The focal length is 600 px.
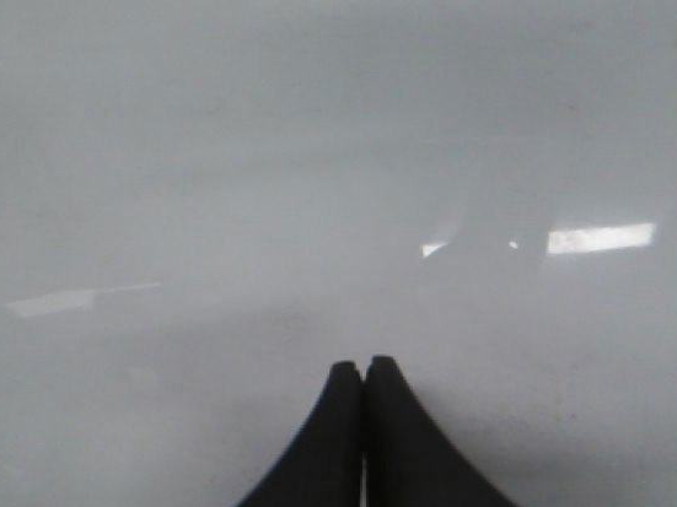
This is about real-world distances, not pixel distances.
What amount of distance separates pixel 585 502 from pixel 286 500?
108 mm

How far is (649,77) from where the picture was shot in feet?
0.447

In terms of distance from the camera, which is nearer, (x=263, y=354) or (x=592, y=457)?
(x=592, y=457)

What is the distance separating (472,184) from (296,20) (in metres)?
0.064

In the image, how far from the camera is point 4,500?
197mm

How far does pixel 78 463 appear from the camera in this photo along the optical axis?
0.190 meters

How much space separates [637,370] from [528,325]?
2.7cm

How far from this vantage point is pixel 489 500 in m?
0.070

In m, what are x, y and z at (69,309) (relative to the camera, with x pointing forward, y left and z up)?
(0.188, 0.081, -0.017)

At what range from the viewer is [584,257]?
0.471 ft

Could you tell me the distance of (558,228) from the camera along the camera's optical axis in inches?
5.70

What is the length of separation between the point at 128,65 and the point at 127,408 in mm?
101

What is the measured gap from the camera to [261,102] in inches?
6.44

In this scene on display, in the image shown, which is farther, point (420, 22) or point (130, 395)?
point (130, 395)

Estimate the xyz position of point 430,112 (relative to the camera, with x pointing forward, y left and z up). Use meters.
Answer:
(0.152, -0.023, 0.036)

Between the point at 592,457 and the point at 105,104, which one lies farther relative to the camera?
the point at 105,104

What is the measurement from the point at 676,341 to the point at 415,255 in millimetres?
65

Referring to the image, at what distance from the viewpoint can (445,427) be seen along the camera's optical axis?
0.158 metres

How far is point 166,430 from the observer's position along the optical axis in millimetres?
183

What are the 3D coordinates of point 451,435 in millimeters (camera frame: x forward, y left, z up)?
(158, -30, -48)

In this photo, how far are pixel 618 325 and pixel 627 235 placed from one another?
0.072ft
